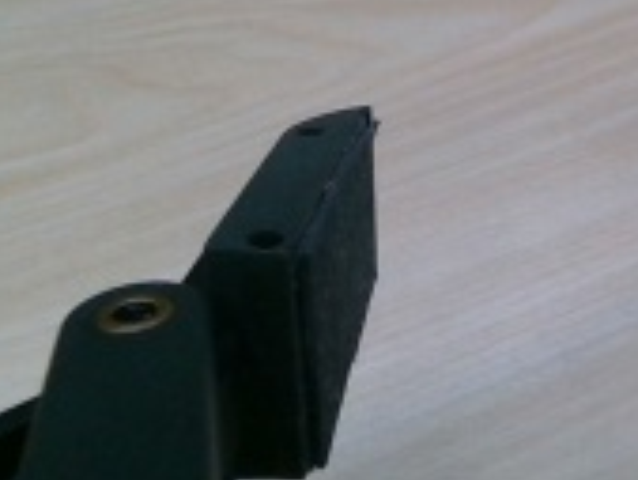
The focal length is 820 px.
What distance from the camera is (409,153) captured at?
19.2cm

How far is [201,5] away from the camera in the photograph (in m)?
0.228

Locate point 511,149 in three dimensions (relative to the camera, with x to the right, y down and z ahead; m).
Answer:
(0.046, -0.022, 0.192)

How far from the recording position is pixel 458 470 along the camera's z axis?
0.486ft

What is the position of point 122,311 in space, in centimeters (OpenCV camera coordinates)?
(-1.7, 0.6, 8.0)

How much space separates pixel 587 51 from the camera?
0.211 meters

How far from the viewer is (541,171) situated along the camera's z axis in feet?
0.613

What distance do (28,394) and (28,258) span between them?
0.031 meters

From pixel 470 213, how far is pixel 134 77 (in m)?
0.090

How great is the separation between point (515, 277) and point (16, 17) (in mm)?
145

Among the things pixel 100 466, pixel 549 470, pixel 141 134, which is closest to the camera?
pixel 100 466

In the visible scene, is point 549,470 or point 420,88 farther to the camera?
point 420,88

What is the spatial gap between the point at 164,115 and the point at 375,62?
0.053m

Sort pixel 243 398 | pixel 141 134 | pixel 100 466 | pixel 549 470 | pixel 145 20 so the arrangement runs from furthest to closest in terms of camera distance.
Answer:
pixel 145 20 → pixel 141 134 → pixel 549 470 → pixel 243 398 → pixel 100 466

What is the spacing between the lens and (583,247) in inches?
6.84

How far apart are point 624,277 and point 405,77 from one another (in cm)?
7.7

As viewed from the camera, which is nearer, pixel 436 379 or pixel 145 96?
pixel 436 379

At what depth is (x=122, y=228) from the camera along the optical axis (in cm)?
18.5

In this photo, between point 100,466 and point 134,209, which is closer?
point 100,466

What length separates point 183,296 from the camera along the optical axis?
8.0cm

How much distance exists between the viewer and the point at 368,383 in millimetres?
159

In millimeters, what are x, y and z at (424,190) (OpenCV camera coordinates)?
(24, -11, 185)
